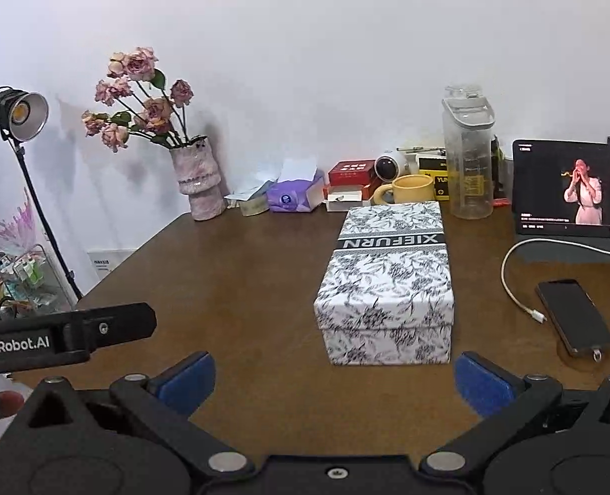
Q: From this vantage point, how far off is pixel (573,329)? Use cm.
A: 35.3
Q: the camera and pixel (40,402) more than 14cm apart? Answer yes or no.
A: no
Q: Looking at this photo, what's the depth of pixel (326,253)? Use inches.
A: 25.4
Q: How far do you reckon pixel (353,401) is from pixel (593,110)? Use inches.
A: 29.7
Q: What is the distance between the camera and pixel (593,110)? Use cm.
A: 57.8
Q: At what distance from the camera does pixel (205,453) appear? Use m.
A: 0.056
